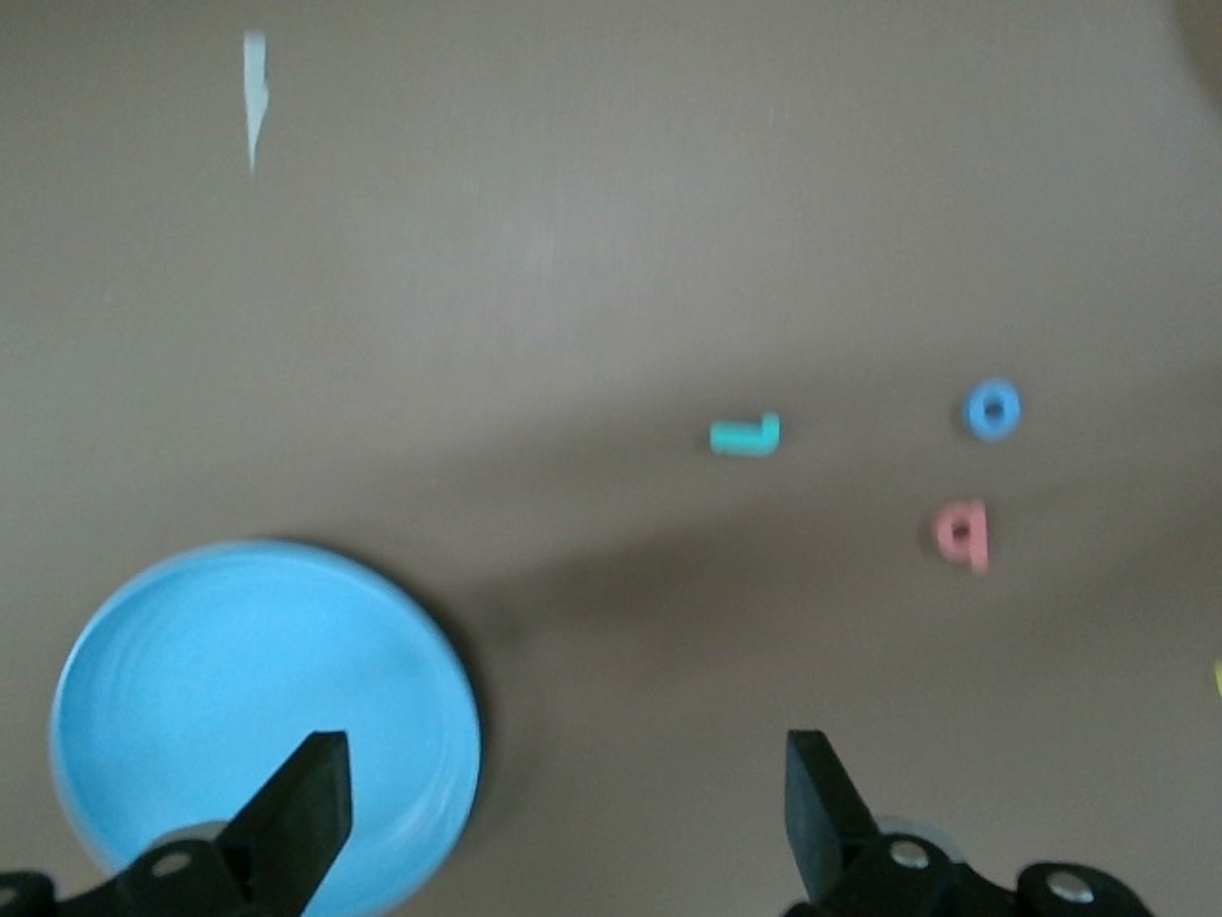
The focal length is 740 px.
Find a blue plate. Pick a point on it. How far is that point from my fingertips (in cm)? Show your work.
Where the fingertips would meet: at (570, 746), depth: about 16.4 cm
Blue plate: at (239, 648), depth: about 35.6 cm
Forward = object depth - fingertip depth = 35.6 - 16.4 = 19.2 cm
Right of the fingertips: about -17.2 cm
Down from the fingertips: about 2.6 cm
Distance = sqrt(forward^2 + right^2 + down^2) = sqrt(19.2^2 + (-17.2)^2 + 2.6^2) = 25.9 cm
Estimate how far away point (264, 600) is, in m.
0.351
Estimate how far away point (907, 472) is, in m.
0.363
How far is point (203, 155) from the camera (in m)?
0.323
